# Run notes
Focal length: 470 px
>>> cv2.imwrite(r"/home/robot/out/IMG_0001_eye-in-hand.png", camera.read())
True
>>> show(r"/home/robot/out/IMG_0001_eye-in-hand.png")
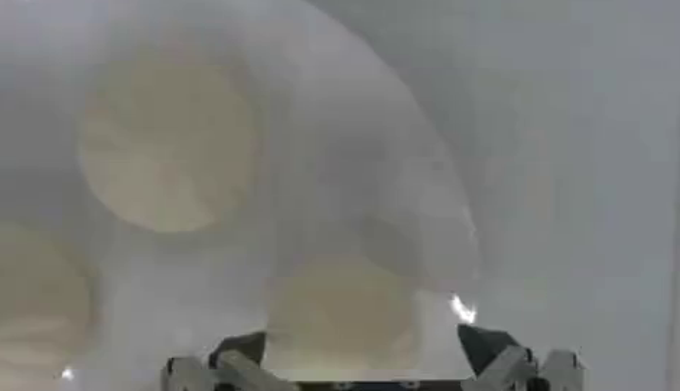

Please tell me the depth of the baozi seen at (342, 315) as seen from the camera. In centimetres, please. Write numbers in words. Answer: Twenty-five centimetres
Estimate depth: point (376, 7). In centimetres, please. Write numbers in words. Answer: Twenty-six centimetres
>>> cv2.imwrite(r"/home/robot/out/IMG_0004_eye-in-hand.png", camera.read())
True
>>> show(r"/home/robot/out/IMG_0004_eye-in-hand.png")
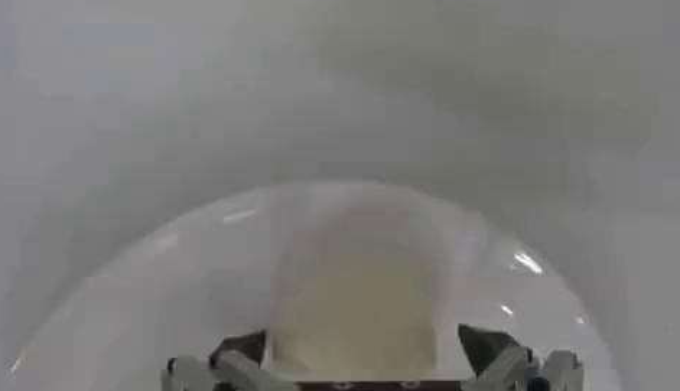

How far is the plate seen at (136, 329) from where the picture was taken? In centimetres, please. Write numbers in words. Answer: Twenty-one centimetres
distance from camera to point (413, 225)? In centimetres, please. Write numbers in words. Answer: Twenty-two centimetres
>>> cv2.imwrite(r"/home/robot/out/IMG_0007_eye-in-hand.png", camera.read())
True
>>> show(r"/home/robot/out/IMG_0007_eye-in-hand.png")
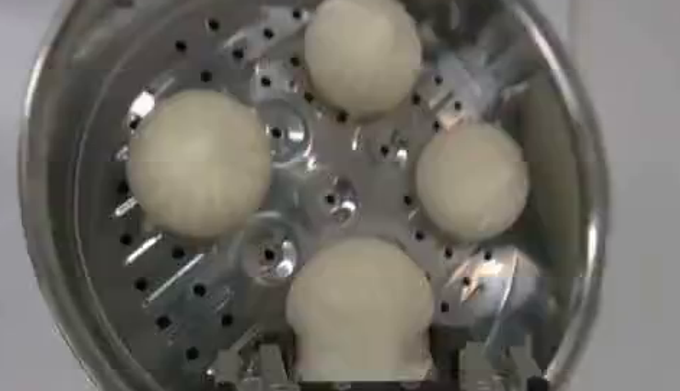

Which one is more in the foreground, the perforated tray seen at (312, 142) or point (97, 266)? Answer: Point (97, 266)
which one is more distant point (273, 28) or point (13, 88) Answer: Point (13, 88)
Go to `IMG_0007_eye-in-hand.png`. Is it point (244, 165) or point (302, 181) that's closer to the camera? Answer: Point (244, 165)
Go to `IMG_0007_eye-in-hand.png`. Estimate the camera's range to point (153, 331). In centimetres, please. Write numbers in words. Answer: Twenty-four centimetres
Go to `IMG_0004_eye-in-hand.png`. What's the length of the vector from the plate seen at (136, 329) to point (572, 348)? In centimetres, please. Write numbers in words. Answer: Twenty-one centimetres
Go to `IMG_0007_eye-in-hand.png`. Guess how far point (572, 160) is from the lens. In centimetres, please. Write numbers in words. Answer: Twenty-eight centimetres
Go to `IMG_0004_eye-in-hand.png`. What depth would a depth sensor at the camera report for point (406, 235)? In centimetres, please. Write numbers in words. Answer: Twenty-two centimetres
